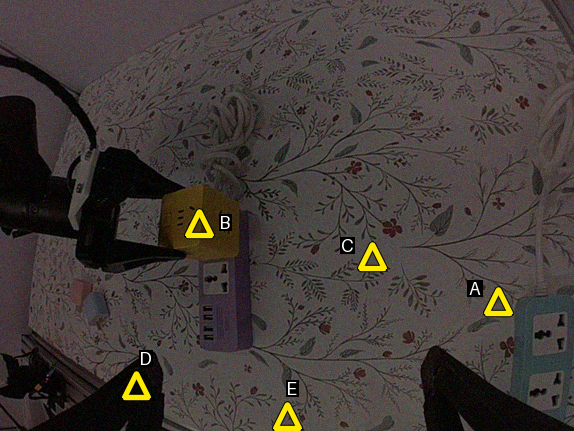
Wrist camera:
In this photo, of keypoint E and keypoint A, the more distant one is keypoint E.
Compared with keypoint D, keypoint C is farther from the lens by 209 millimeters.
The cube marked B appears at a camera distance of 263 millimeters.
